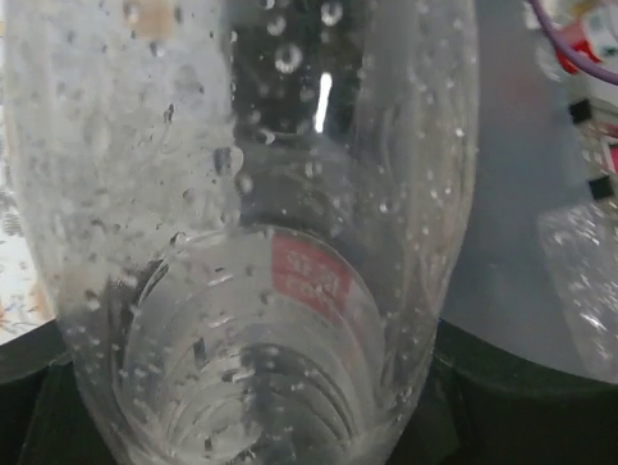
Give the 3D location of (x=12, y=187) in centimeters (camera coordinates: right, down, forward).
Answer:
(-17.3, -2.6, 27.6)

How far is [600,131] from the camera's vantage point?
0.70 meters

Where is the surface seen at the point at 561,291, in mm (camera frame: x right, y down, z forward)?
(264, 61, 554)

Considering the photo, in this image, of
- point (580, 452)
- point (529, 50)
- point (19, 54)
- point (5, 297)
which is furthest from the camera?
point (529, 50)

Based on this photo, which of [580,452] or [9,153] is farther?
[9,153]

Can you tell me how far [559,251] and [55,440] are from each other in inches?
22.41

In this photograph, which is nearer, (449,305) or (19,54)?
(19,54)

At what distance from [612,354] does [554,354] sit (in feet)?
0.19

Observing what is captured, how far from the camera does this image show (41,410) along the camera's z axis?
0.214 feet

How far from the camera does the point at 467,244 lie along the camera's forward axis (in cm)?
49.6

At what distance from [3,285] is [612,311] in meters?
0.54

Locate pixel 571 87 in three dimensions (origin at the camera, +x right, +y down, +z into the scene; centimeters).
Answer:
(34.9, -19.3, 69.3)

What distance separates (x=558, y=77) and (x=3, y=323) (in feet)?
2.31

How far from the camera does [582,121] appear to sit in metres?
0.69

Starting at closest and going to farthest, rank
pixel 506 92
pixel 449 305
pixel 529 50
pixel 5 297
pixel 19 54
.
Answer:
pixel 5 297 < pixel 19 54 < pixel 449 305 < pixel 506 92 < pixel 529 50

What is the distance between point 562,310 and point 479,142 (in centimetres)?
19.6

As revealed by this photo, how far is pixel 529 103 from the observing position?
0.63 m

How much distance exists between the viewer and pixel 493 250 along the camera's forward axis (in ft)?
1.69

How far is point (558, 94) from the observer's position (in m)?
0.68

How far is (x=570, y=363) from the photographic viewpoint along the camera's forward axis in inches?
21.04

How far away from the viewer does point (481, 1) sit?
2.085 feet

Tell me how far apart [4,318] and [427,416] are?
0.845 feet

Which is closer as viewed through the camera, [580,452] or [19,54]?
[580,452]
